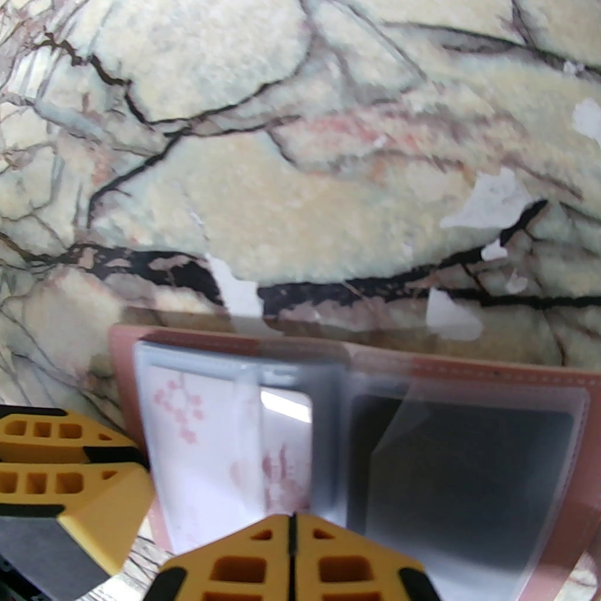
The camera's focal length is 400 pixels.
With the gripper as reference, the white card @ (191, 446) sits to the left.
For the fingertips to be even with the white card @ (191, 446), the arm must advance 2 cm.
